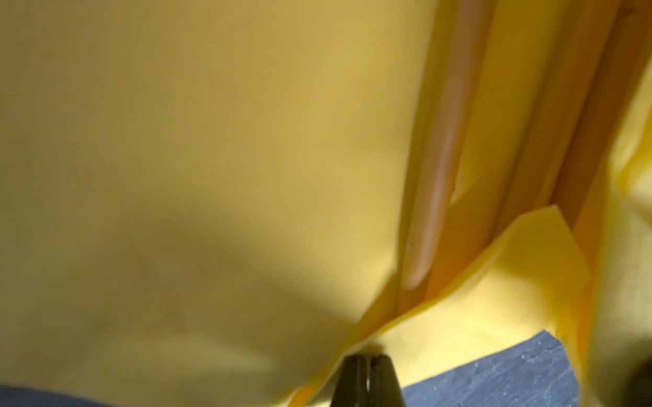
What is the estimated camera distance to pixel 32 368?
0.07 meters

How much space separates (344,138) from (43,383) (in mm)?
69

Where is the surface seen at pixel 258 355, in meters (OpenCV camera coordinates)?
(-0.015, 0.033, 0.087)

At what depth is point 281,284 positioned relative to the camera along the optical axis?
0.261ft

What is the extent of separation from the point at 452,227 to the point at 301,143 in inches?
1.79

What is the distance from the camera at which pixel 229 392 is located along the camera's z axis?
9.0 cm

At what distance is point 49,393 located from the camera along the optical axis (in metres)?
0.07

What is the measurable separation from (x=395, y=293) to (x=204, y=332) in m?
0.05

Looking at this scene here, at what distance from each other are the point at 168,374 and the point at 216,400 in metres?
0.01

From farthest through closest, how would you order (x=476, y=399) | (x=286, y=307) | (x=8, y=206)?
1. (x=476, y=399)
2. (x=286, y=307)
3. (x=8, y=206)

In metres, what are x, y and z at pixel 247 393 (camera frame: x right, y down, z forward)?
(-0.018, 0.043, 0.092)

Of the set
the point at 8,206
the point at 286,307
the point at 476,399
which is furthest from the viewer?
the point at 476,399

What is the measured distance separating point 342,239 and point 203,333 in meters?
0.03

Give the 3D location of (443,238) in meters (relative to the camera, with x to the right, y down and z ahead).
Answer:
(0.030, 0.008, 0.087)

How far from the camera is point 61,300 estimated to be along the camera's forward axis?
66 mm

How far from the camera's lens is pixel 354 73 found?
0.06m

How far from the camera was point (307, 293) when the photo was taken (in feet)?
0.27

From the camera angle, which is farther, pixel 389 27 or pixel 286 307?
pixel 286 307

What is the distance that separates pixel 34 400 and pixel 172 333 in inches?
1.00

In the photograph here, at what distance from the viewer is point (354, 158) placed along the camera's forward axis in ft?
0.23

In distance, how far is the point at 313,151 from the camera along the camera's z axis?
67 millimetres

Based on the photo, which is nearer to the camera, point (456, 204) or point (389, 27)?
point (389, 27)

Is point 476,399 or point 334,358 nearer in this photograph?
point 334,358
